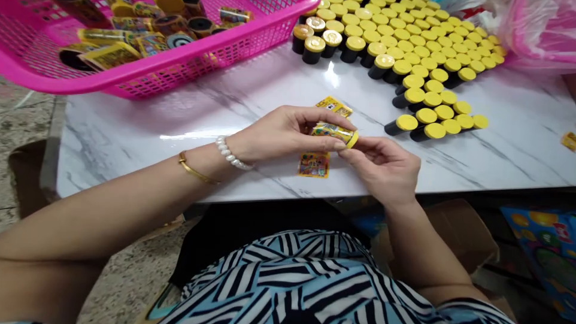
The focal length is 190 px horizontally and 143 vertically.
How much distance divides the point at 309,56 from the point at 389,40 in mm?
142

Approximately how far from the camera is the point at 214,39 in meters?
0.199

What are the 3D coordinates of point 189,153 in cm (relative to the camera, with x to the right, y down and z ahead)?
(-9.7, -1.2, 21.4)

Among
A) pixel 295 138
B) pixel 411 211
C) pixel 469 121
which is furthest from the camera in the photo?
pixel 469 121

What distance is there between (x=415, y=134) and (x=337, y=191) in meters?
0.187

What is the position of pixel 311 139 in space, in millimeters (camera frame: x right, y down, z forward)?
(26, -31, 201)

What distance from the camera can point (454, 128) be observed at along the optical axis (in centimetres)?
25.6

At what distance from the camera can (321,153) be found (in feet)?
0.926

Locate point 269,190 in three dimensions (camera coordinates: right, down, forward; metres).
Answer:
(-0.022, 0.050, 0.277)

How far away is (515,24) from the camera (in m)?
0.248

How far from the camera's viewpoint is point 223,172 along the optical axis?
0.219m

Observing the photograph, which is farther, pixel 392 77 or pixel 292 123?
pixel 392 77

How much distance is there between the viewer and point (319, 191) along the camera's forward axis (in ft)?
0.911

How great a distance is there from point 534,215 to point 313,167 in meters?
0.795

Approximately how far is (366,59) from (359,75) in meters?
0.038

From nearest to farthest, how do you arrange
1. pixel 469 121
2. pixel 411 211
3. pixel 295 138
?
pixel 295 138 → pixel 411 211 → pixel 469 121

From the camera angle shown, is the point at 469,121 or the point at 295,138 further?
the point at 469,121

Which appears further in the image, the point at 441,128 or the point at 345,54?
the point at 345,54

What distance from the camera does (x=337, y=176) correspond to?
0.281m

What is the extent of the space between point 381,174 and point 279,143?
0.125m

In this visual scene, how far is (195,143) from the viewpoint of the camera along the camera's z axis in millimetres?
281

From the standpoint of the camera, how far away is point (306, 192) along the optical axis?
0.911ft

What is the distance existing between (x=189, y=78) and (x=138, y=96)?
0.219 ft
